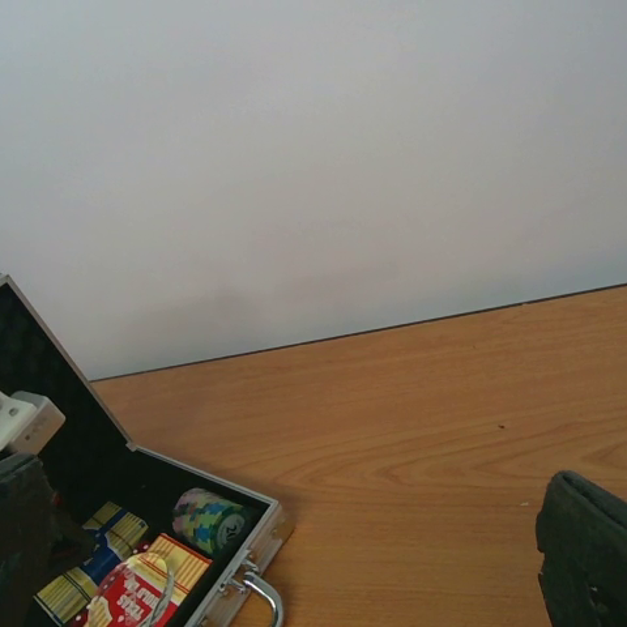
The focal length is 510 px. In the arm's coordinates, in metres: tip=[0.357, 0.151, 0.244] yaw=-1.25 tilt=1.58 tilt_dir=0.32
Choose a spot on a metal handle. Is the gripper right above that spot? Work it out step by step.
Metal handle: pixel (254, 581)
Where the gripper would land: below the image
Gap right in the image ≈ -0.122 m
Gap up in the image ≈ 0.146 m
Image right, in the arm's axes = (cos(yaw), sin(yaw)) = (cos(-1.25), sin(-1.25)) = (0.315, -0.949)
Image up, in the arm's axes = (-sin(yaw), cos(yaw)) = (0.949, 0.315)
Move = gap right · image right + gap up · image up = -0.122 · (0.315, -0.949) + 0.146 · (0.949, 0.315) = (0.100, 0.162) m
New position = tip + move = (0.357, 0.151) + (0.100, 0.162) = (0.457, 0.313) m
Distance to move = √(0.100² + 0.162²) = 0.190 m
Lined up (within 0.02 m)? 0.190 ≥ 0.02, so no
